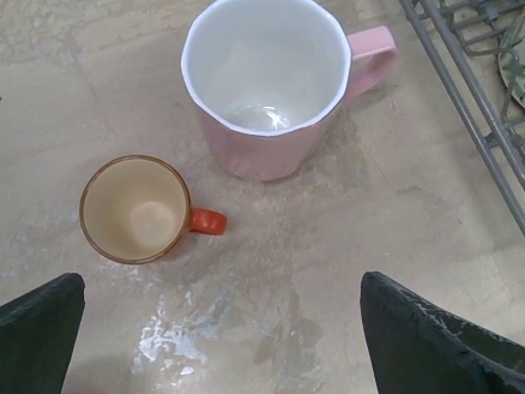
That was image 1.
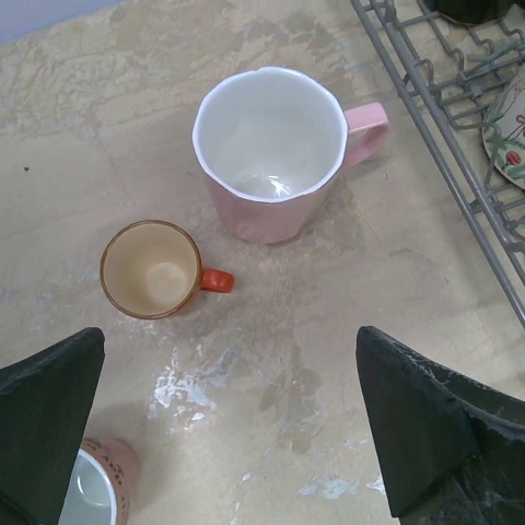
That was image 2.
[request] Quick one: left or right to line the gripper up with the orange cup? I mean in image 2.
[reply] left
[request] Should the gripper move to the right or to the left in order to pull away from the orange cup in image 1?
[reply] right
